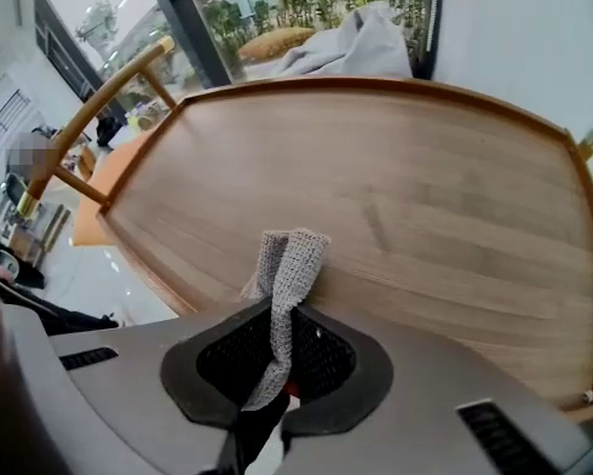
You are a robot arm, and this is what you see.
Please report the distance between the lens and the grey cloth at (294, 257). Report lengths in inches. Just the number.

4.0

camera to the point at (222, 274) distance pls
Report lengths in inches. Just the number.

5.4

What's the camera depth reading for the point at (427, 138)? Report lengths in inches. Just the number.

5.2

